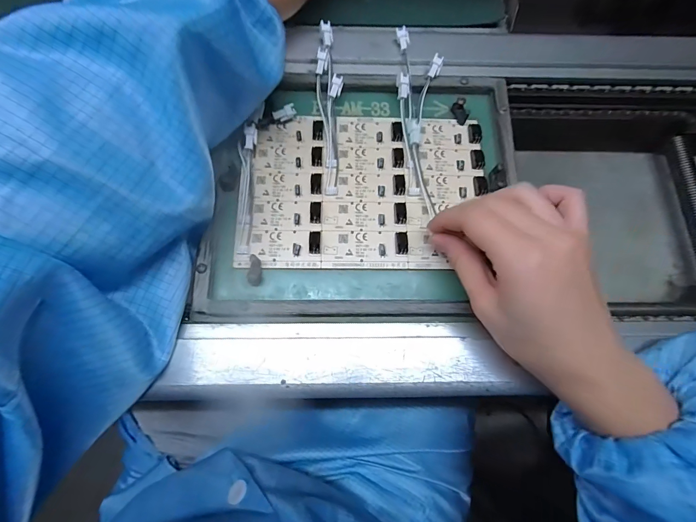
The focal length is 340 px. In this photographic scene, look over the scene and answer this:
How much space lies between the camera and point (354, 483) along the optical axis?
1.215ft

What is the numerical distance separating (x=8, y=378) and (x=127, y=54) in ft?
0.512

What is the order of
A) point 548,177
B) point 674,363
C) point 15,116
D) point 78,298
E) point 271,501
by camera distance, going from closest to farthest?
point 15,116
point 78,298
point 674,363
point 271,501
point 548,177

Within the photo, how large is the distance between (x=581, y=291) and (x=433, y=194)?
126mm

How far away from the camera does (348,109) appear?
287mm

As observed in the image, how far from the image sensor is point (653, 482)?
162mm

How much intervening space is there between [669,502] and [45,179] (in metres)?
0.327

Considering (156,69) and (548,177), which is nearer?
(156,69)

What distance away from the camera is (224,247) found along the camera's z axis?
25.2 centimetres

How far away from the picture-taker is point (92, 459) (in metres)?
0.457

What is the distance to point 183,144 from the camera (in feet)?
0.623

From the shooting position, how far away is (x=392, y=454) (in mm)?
389

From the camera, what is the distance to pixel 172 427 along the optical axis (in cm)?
39.4

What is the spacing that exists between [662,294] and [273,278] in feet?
1.331

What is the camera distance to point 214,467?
1.123 feet

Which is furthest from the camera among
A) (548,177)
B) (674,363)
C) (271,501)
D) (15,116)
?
(548,177)

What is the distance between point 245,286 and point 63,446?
5.57 inches

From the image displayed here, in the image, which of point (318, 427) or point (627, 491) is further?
point (318, 427)

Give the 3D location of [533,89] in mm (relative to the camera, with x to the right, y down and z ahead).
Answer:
(167, -154, 305)

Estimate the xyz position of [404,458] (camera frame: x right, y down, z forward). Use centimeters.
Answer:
(6.4, 22.6, 38.8)

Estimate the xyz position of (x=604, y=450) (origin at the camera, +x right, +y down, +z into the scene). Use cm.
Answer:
(14.0, 10.3, 18.5)

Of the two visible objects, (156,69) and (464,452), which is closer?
(156,69)

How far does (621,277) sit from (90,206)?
47.7cm
